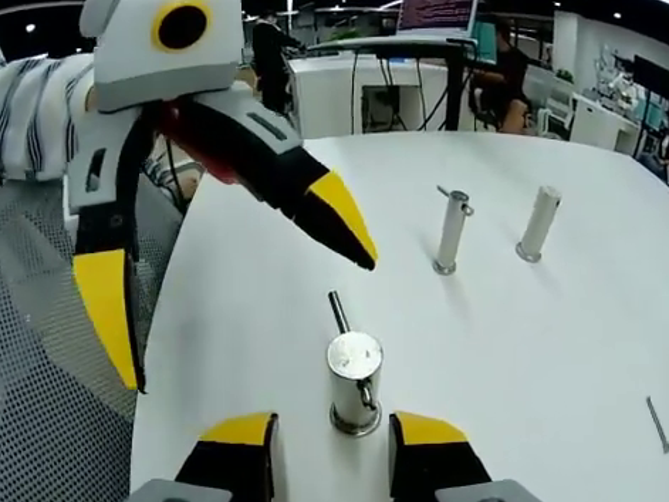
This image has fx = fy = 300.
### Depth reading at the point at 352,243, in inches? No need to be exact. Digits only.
5

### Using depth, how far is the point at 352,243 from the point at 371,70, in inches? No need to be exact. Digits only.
73

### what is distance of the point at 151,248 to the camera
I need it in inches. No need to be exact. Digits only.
10

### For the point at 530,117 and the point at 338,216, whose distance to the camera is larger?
point at 530,117

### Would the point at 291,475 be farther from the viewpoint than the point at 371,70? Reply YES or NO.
NO

